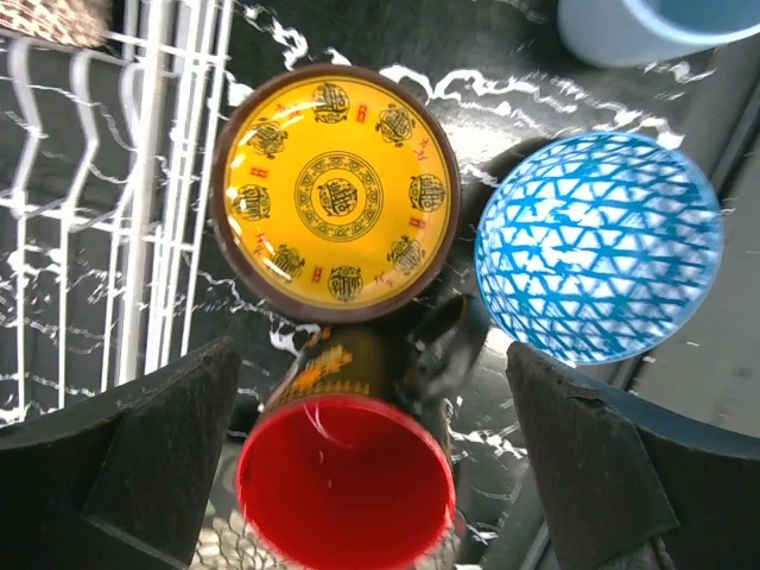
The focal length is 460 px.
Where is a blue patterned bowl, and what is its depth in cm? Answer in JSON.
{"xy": [600, 240], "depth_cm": 27.3}
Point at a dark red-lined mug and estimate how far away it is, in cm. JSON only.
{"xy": [347, 480], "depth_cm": 29.2}
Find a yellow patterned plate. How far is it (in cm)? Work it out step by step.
Position in the image: (336, 187)
Edges: (335, 65), (335, 321)
Span in pixels = 321 - 65 = 256 px
Physical span ~ 15.1 cm
Distance from the camera = focal length * physical span / span in pixels = 460 * 15.1 / 256 = 27.1 cm
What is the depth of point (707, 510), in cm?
6.1
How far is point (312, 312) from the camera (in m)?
0.298
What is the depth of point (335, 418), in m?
0.320
